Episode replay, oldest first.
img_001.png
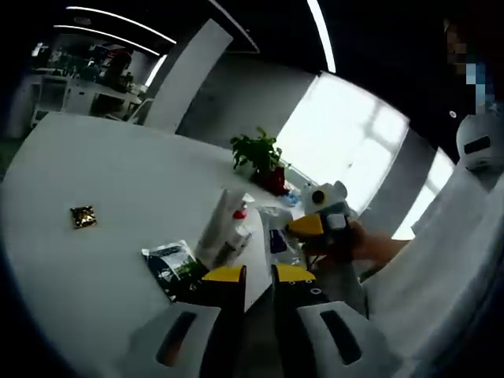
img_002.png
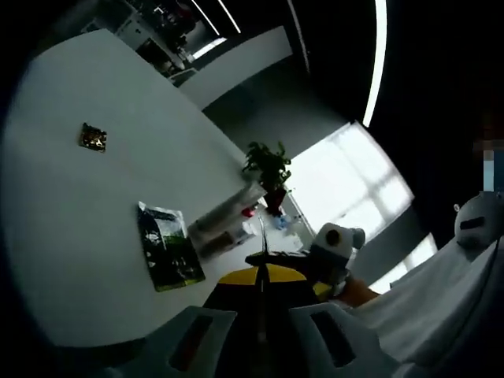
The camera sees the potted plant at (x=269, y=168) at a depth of 110cm.
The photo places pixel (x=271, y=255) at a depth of 25cm.
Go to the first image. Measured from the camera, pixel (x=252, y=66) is 274cm away.
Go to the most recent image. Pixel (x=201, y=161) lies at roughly 63cm from the camera.
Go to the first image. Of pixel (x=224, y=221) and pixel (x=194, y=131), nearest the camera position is pixel (x=224, y=221).
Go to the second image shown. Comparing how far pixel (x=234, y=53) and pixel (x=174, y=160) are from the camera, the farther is pixel (x=234, y=53).
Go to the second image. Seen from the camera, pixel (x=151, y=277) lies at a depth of 19cm.
